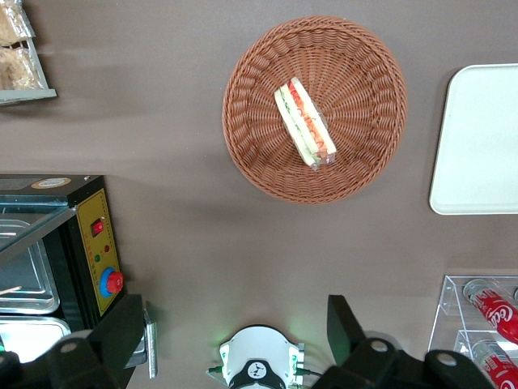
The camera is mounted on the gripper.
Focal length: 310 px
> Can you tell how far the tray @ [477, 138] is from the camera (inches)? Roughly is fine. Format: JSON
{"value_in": 22}
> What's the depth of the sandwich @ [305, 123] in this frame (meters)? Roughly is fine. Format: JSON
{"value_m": 0.47}
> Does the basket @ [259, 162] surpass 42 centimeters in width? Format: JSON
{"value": false}
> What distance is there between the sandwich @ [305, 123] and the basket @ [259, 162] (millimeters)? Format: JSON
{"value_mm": 129}
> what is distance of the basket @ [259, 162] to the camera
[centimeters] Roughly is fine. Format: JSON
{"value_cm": 57}
